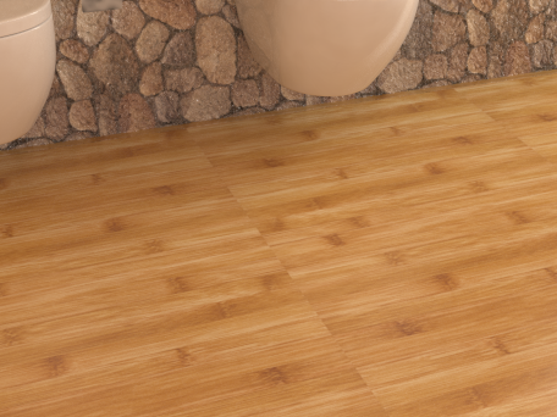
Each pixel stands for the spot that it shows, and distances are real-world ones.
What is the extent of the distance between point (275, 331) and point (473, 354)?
398mm

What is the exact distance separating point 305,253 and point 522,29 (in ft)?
4.15

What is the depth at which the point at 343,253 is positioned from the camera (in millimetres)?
2440

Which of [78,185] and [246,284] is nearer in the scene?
[246,284]

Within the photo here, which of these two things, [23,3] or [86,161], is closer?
[23,3]

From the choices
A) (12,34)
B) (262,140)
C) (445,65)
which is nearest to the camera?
(12,34)

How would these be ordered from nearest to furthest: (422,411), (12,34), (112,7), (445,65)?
(422,411) < (12,34) < (112,7) < (445,65)

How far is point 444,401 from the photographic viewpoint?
1949mm

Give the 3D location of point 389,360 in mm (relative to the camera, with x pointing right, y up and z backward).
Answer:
(213, -293, -2070)

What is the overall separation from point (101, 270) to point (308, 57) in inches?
28.4

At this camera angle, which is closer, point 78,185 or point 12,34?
point 12,34

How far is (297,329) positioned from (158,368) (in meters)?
0.29

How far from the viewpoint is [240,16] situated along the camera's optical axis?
295 centimetres

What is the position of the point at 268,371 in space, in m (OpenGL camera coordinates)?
(-0.02, -0.31, -2.05)

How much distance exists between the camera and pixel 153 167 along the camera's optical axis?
286cm

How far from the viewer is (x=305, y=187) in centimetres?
274

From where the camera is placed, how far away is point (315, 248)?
246 centimetres

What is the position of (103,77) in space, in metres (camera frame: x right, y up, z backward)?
(-0.46, 0.34, -2.93)

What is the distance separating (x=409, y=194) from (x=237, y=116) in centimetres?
65

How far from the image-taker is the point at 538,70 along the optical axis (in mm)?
3384

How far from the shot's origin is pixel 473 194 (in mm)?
2683

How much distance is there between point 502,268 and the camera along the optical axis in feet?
7.75

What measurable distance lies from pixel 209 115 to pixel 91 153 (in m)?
0.35
